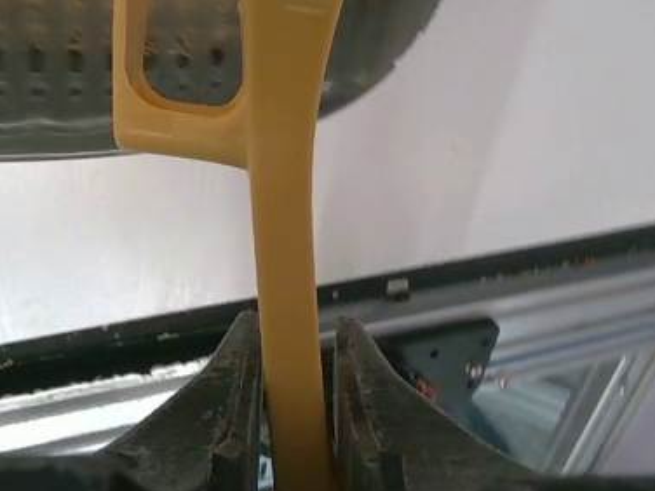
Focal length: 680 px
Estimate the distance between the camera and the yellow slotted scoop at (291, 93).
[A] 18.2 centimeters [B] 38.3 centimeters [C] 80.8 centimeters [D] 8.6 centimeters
[D] 8.6 centimeters
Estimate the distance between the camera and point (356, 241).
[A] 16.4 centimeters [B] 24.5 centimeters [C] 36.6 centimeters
[C] 36.6 centimeters
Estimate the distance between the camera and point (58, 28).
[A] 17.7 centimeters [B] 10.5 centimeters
[A] 17.7 centimeters
